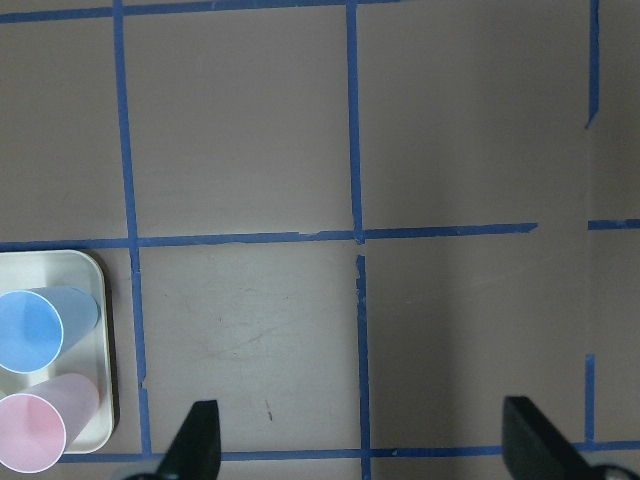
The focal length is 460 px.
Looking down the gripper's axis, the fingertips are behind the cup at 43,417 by 28 centimeters.
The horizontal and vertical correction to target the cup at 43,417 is 29 centimeters left and 15 centimeters down.
